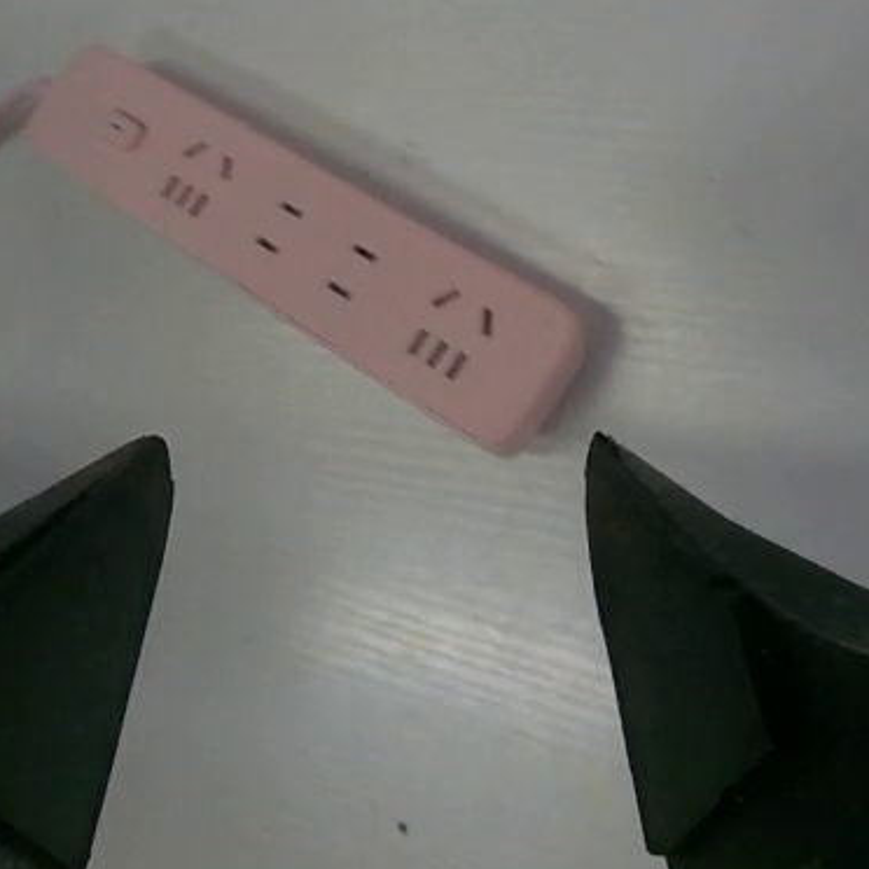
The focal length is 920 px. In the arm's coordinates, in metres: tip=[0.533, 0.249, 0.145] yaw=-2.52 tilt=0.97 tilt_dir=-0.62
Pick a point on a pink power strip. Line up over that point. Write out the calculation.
Pink power strip: pixel (421, 314)
Where the gripper would land: (581, 418)
Gap right in the image ~ -0.038 m
Gap up in the image ~ 0.030 m
Image right, in the arm's axes = (cos(yaw), sin(yaw)) = (cos(-2.52), sin(-2.52)) = (-0.813, -0.582)
Image up, in the arm's axes = (-sin(yaw), cos(yaw)) = (0.582, -0.813)
Move = gap right * image right + gap up * image up = -0.038 * (-0.813, -0.582) + 0.030 * (0.582, -0.813) = (0.048, -0.002) m
Goal = tip + move = (0.533, 0.249) + (0.048, -0.002) = (0.581, 0.247) m
Distance to move = sqrt(0.048**2 + (-0.002)**2) = 0.048 m
Already lined up (within 0.02 m)? 0.048 >= 0.02, so no
